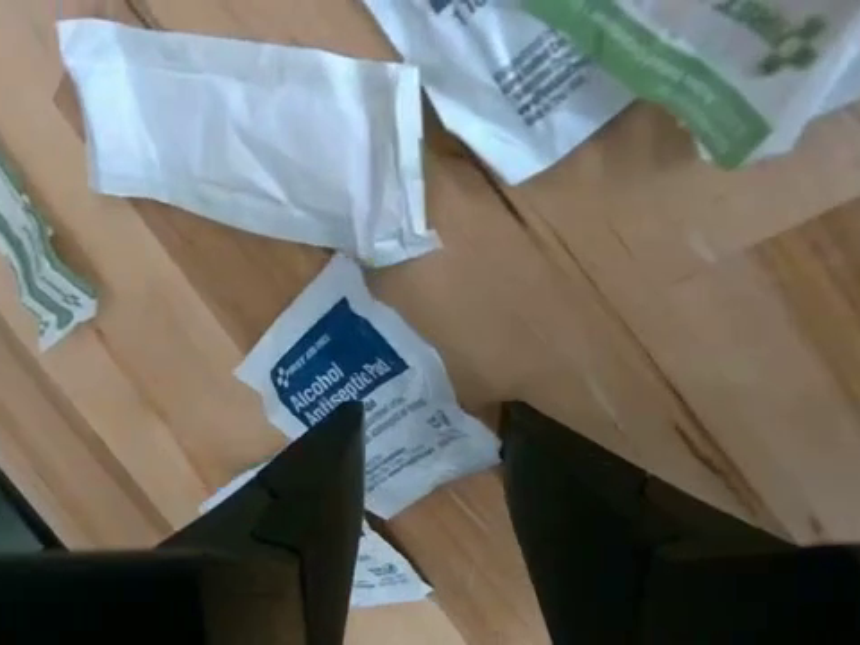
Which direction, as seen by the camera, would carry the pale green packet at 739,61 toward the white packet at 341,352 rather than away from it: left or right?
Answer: Left
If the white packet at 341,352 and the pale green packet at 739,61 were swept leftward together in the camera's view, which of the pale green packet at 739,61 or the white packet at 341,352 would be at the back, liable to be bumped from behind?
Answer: The pale green packet
